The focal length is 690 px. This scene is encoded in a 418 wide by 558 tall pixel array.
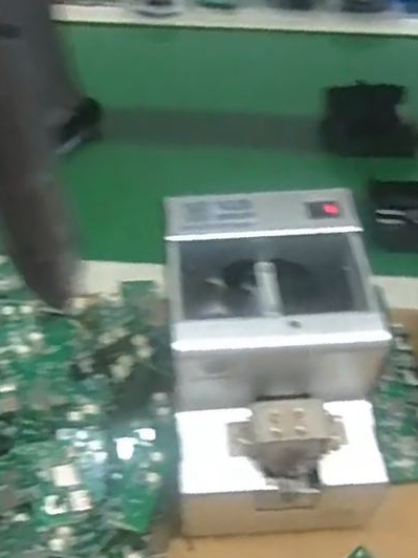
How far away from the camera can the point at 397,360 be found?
21.05 inches

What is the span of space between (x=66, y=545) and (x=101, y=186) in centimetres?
45.2

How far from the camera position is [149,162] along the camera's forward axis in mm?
775

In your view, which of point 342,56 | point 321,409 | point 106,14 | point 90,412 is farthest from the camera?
point 342,56

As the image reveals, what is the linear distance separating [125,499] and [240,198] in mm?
210

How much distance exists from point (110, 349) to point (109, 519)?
0.399 feet

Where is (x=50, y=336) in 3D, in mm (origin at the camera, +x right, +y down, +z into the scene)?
(-121, 44, 518)

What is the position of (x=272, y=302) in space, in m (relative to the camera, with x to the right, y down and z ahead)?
(0.038, 0.015, 0.421)

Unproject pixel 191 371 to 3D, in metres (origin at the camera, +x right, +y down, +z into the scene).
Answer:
(-0.011, 0.054, 0.393)

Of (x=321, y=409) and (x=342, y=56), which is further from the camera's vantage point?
(x=342, y=56)

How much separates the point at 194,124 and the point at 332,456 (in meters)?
0.465

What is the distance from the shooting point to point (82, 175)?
0.762 metres

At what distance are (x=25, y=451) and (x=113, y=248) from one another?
1.224ft

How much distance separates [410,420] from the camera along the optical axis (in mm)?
497

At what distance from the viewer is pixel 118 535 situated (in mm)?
430

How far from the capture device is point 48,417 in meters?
0.465

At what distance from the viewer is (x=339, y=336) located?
1.278 ft

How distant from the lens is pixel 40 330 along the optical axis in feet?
1.705

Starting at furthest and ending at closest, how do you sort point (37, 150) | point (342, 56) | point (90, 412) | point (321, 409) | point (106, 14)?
1. point (342, 56)
2. point (106, 14)
3. point (90, 412)
4. point (321, 409)
5. point (37, 150)

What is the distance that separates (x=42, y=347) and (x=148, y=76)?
54.3 cm

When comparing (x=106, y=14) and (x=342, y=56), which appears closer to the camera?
(x=106, y=14)

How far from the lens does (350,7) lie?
0.911 m
